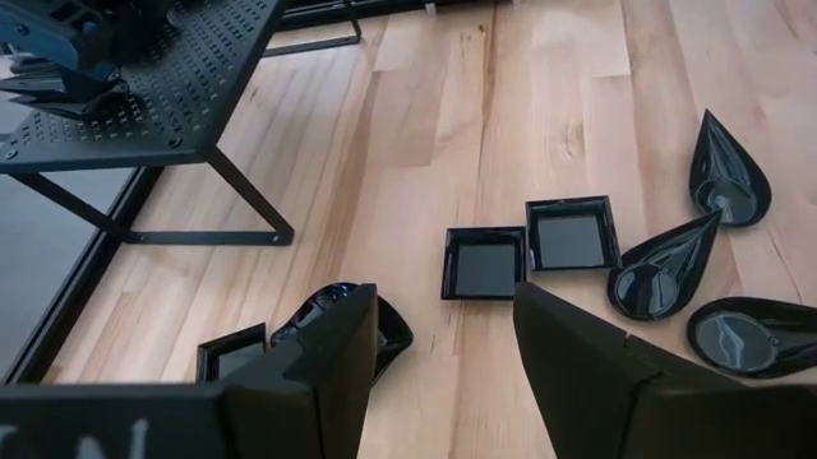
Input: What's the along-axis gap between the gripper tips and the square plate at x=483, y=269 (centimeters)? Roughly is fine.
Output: Roughly 20 cm
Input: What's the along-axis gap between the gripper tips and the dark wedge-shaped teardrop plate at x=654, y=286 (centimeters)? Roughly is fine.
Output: Roughly 15 cm
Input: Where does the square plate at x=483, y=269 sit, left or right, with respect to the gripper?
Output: Right
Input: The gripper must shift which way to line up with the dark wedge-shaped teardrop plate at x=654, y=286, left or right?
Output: Right
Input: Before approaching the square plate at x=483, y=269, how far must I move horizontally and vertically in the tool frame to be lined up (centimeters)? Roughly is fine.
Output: Right 4 cm and down 8 cm
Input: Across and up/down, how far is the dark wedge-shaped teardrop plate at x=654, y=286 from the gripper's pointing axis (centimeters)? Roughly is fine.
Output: Right 15 cm and down 7 cm
